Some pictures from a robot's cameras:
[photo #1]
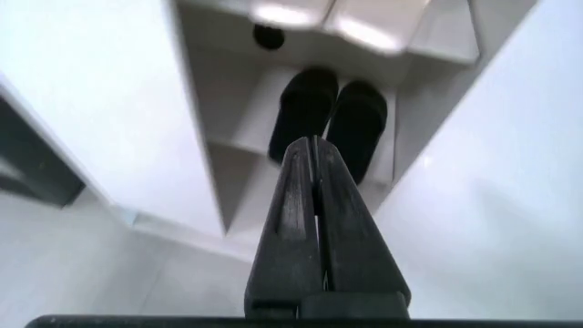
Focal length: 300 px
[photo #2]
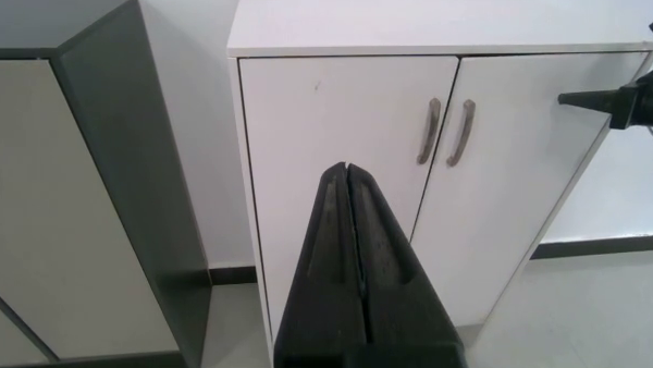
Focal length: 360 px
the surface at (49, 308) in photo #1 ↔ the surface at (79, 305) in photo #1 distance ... 6 cm.
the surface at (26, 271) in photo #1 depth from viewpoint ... 71 cm.
